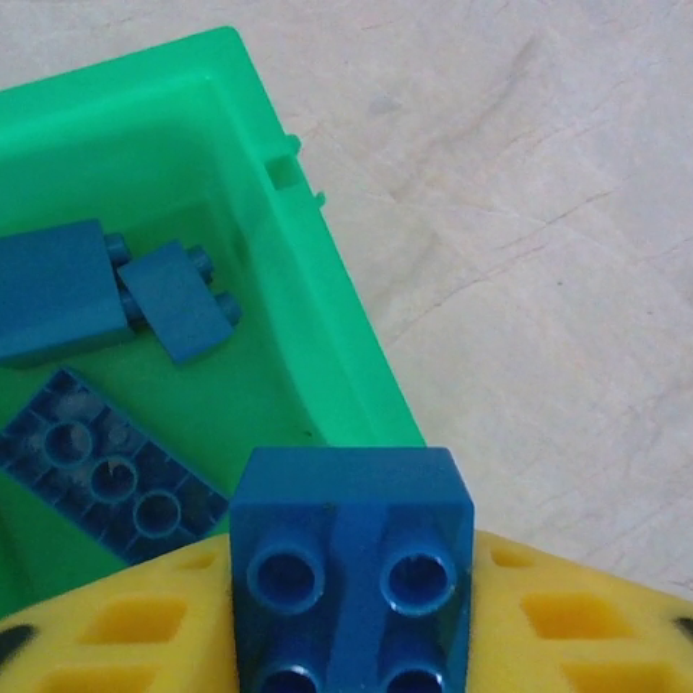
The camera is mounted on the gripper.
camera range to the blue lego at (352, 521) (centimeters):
7
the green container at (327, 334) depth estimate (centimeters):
12
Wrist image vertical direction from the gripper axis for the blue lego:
up
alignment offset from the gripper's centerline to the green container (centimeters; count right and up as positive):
[-1, +2]
